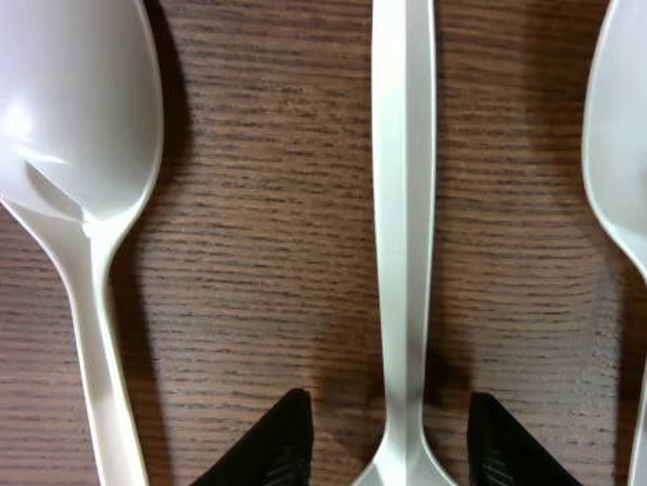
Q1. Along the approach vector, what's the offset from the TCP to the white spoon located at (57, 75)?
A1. 0.9 centimeters

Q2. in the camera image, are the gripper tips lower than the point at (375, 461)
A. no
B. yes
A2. A

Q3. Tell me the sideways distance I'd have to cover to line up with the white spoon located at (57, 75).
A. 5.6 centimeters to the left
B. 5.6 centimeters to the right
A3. A

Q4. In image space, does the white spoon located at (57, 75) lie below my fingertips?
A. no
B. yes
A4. A

